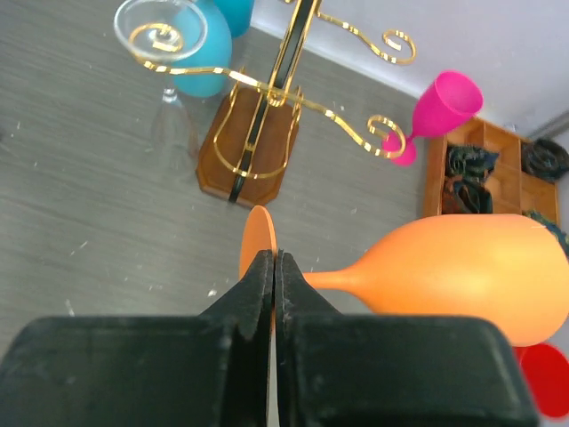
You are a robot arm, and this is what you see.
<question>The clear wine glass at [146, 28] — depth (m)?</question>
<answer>0.276 meters</answer>
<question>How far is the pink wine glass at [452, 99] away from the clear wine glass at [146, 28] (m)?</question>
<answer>0.476 meters</answer>
